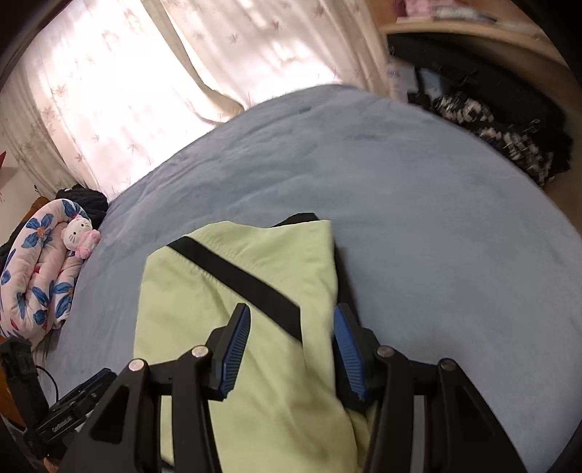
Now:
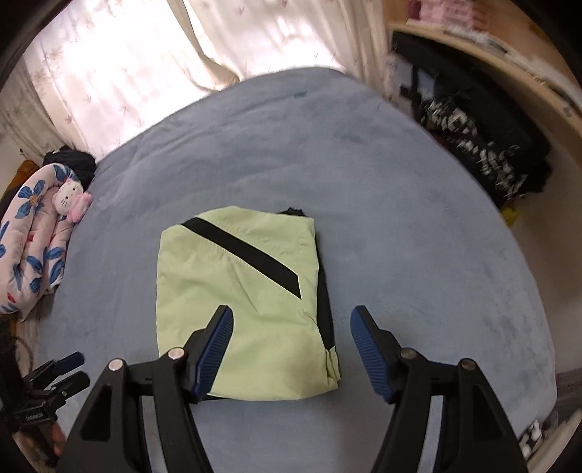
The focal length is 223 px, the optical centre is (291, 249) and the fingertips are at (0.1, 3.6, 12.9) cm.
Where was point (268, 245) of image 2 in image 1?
[266, 267]
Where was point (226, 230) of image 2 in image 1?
[215, 250]
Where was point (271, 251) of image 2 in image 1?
[269, 275]
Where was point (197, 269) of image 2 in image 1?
[181, 300]
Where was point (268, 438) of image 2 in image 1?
out of view
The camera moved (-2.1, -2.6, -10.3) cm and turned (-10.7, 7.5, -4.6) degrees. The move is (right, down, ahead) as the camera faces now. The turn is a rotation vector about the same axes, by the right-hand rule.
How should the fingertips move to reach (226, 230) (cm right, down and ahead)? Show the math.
Match in image 1: (215, 250)
Lens distortion: small
Corrected for the turn = (215, 250) rotated by (10.7, -7.5, 4.6) degrees = (181, 199)
Shift in x = 181 − 226 = -45 px
Pixels from centre = 181 − 291 = -110 px
Depth = (focal length × move right − pixels from centre × move ahead) ÷ shift = (223 × (-2.1) − (-110) × (-10.3)) ÷ (-45) = (-468.3 − 1133) ÷ (-45) = -1601.3 ÷ (-45) = 35.6 cm
Right of the camera ≈ -10.7 cm
Down from the camera ≈ -3.3 cm
Offset = (right, down, depth) − fingertips = (-10.7, -3.3, 35.6) − (0.1, 3.6, 12.9) = (-10.8, -6.9, 22.7) cm
Between the fingers? no
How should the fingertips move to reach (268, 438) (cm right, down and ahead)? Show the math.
Match in image 1: out of view, so can't triangulate
Depth ≈ 22.8 cm
Right of the camera ≈ -3.1 cm
Down from the camera ≈ 26.5 cm
Offset = (right, down, depth) − fingertips = (-3.1, 26.5, 22.8) − (0.1, 3.6, 12.9) = (-3.2, 22.9, 9.9) cm
Between the fingers? no
